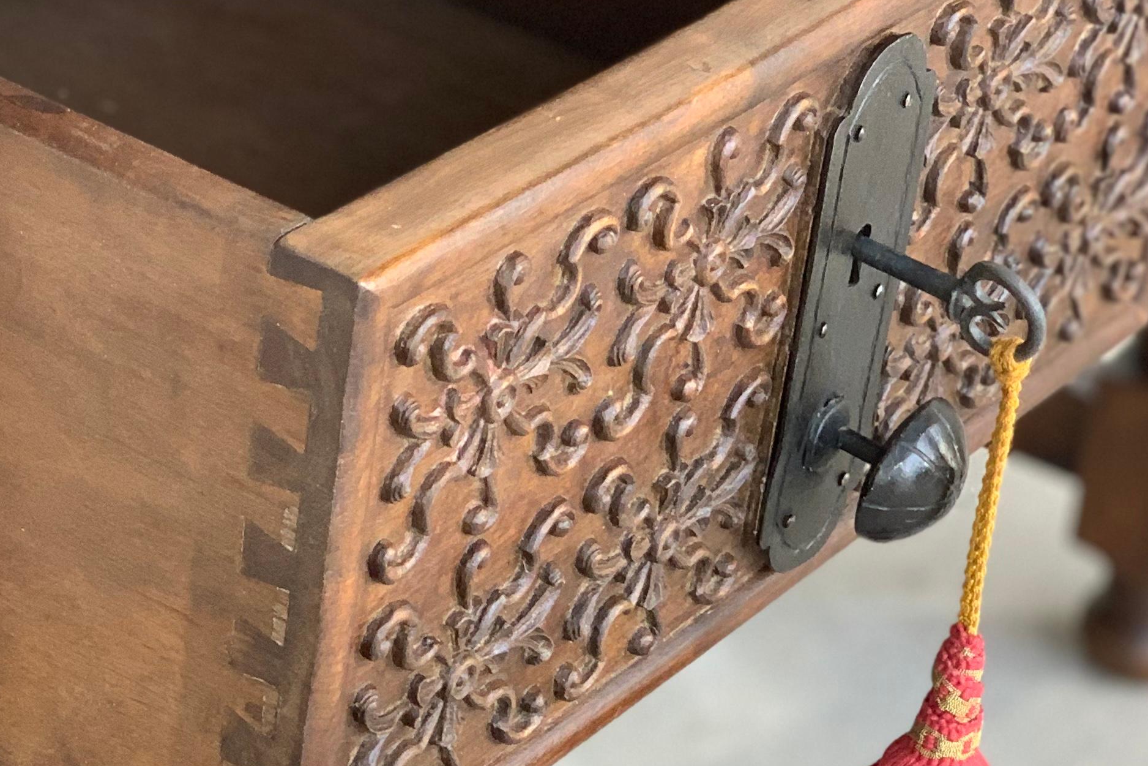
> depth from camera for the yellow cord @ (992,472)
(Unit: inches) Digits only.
46.9
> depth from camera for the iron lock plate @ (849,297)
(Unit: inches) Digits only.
45.2
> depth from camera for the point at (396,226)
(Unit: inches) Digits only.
39.2
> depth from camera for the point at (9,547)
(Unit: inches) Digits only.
42.0
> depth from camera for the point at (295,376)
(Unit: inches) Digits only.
39.3
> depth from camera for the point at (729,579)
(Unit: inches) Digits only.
46.3
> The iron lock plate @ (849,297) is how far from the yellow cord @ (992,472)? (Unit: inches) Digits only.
3.1
